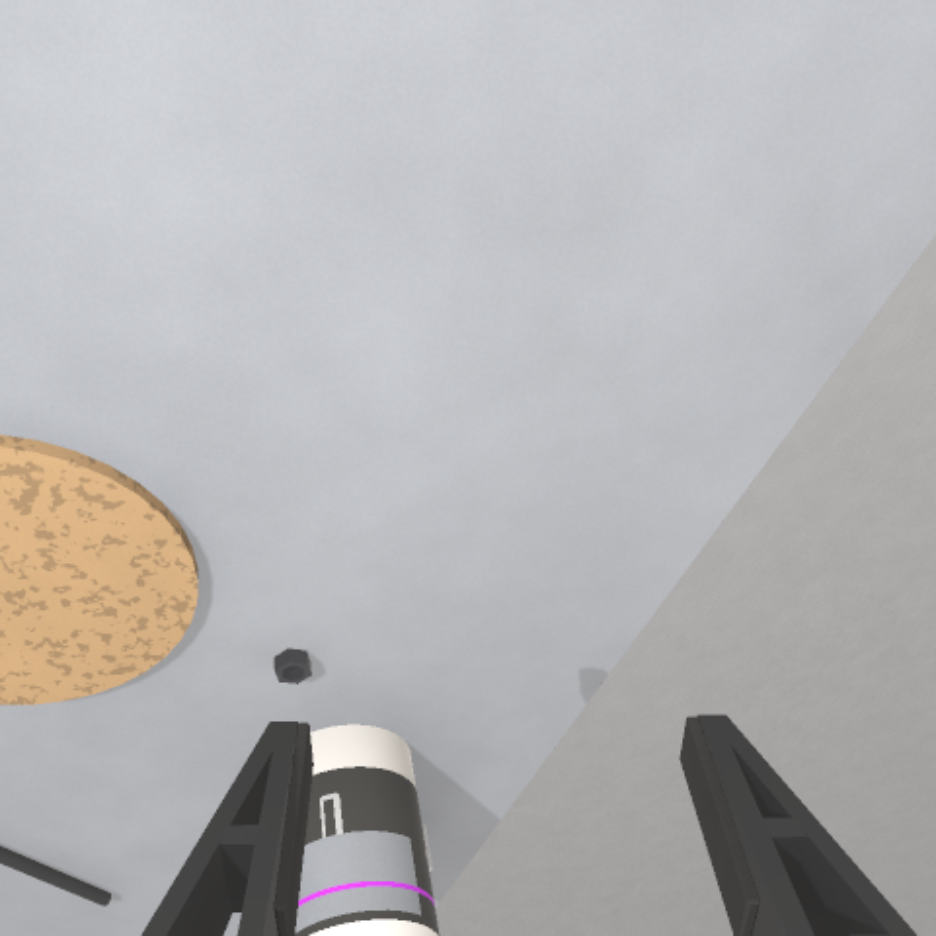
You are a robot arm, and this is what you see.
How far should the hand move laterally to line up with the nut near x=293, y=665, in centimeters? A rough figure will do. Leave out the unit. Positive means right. -5
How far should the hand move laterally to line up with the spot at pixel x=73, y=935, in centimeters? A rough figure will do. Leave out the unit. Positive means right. -14
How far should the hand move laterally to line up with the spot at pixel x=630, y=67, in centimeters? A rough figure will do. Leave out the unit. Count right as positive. 3
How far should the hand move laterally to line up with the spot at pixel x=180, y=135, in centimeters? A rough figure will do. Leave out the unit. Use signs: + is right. -5
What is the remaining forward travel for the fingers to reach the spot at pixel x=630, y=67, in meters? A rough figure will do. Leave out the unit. 0.09
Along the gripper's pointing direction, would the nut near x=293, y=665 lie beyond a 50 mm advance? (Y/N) Y.
